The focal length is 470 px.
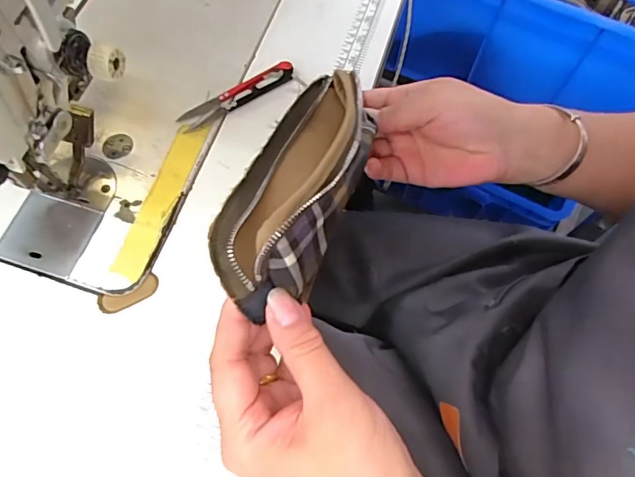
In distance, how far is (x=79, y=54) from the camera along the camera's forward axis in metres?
0.256

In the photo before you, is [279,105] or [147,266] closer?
[147,266]

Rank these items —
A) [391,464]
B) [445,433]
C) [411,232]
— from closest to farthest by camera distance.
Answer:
[391,464] < [445,433] < [411,232]

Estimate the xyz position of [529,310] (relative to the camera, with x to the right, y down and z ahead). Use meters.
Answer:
(0.175, 0.060, 0.394)

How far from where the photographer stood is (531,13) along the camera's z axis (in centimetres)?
55.4

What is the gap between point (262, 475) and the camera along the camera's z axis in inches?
8.30

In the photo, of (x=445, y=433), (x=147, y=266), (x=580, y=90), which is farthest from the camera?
(x=580, y=90)

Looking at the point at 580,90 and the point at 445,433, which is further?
the point at 580,90

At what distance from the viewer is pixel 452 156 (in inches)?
13.44

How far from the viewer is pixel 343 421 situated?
203mm

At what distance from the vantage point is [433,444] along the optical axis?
0.365m

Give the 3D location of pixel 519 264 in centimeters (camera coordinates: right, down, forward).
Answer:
(20.2, 2.7, 47.9)

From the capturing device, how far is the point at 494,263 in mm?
480

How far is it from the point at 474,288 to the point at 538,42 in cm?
32.8

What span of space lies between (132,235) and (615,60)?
1.820 feet

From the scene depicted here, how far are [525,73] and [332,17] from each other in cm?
30.8

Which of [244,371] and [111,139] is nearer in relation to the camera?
[244,371]

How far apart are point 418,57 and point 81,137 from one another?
507mm

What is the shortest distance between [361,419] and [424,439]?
189 millimetres

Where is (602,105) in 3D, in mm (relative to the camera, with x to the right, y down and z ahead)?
(355, -166, 601)

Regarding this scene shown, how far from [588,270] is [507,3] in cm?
39.3

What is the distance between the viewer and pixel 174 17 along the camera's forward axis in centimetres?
42.6

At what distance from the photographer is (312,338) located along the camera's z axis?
8.66 inches
